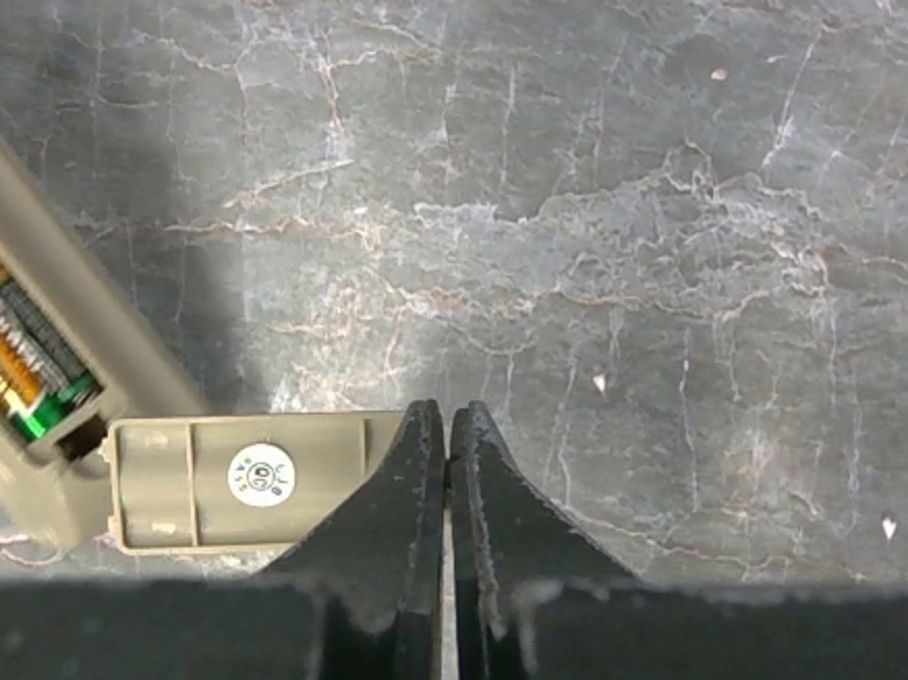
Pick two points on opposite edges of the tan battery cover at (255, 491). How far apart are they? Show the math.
Actual size ~ 2.2 cm
Edge pixels: (253, 417), (257, 546)
Size in the image = sqrt((257 - 253)**2 + (546 - 417)**2) = 129 px
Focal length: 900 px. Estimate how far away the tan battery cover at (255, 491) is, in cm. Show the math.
Depth = focal length * actual size / size in the image = 900 * 2.2 / 129 = 15.3 cm
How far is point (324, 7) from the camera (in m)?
0.223
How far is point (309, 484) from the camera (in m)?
0.152
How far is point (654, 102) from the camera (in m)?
0.207
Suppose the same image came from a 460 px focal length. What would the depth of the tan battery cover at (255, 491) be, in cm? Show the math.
Depth = focal length * actual size / size in the image = 460 * 2.2 / 129 = 7.8 cm
